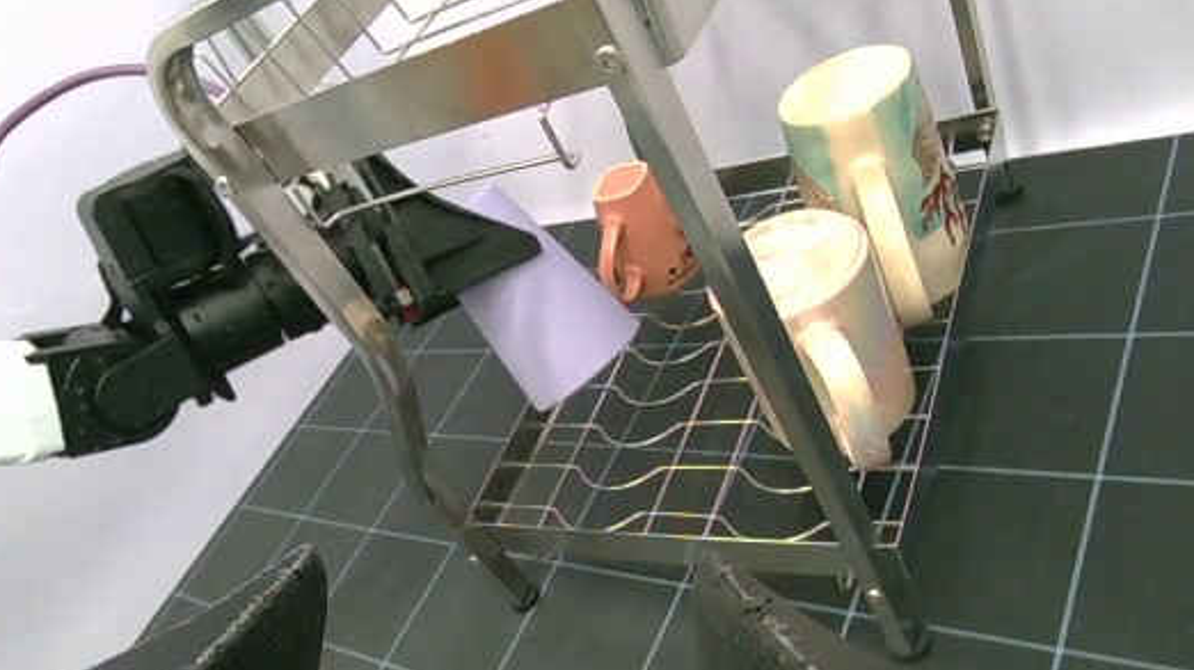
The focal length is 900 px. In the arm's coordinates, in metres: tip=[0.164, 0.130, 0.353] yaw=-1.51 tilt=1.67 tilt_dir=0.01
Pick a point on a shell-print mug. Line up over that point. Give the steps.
Shell-print mug: pixel (863, 136)
Where the gripper would land: below the image
Gap right in the image ≈ 0.117 m
Gap up in the image ≈ 0.378 m
Image right, in the arm's axes = (cos(yaw), sin(yaw)) = (cos(-1.51), sin(-1.51)) = (0.061, -0.998)
Image up, in the arm's axes = (-sin(yaw), cos(yaw)) = (0.998, 0.061)
Move = gap right × image right + gap up × image up = 0.117 × (0.061, -0.998) + 0.378 × (0.998, 0.061) = (0.384, -0.094) m
Goal = tip + move = (0.164, 0.130) + (0.384, -0.094) = (0.548, 0.036) m
Distance to move = √(0.384² + (-0.094)²) = 0.395 m
Lined up before the move (within 0.02 m)? 0.395 ≥ 0.02, so no
